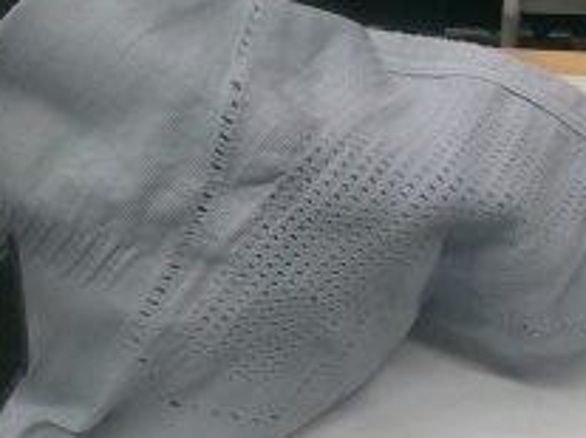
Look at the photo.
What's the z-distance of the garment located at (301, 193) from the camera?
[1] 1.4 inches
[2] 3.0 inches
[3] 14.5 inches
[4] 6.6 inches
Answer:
4
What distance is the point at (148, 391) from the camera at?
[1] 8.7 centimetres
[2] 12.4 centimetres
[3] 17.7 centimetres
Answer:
3
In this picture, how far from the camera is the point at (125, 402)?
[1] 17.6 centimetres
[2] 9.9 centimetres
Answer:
1
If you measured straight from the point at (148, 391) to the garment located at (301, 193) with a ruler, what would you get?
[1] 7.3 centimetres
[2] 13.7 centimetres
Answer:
1
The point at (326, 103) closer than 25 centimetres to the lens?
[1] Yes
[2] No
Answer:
1
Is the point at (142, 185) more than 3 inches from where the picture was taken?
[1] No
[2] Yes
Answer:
2
